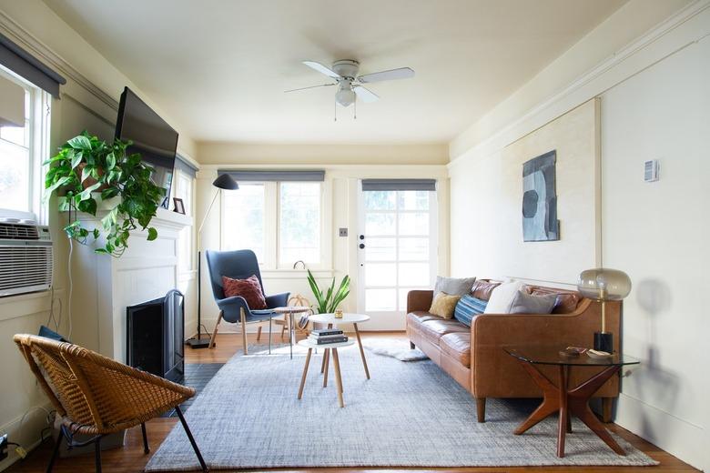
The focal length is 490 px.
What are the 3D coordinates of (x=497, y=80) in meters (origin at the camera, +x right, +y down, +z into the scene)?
(1.13, -1.23, 3.86)

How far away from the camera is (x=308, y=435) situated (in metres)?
2.58

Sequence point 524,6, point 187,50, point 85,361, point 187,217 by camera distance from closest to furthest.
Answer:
point 85,361, point 524,6, point 187,50, point 187,217

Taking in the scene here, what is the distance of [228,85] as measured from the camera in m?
3.94

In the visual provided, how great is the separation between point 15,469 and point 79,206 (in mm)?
1257

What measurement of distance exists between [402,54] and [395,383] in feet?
7.67

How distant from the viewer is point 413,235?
6.10 metres

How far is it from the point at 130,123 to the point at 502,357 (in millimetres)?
2642

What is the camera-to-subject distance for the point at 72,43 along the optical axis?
9.59 ft

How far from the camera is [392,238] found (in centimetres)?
609

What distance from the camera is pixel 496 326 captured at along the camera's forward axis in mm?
2756

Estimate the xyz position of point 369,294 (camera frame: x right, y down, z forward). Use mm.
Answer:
(175, 717, 6055)

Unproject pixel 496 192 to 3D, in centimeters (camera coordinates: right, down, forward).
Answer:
(132, -41, 454)

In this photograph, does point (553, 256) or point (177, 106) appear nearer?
point (553, 256)

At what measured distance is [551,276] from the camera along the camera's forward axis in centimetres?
348

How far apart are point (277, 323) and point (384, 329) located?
4.55ft

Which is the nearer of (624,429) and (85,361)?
(85,361)

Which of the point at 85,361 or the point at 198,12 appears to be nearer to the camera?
the point at 85,361

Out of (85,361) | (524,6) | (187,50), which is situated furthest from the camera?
(187,50)

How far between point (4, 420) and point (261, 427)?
121cm

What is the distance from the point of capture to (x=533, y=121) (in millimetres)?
3766

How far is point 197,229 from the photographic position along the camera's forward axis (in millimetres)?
5926

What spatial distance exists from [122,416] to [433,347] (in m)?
2.28
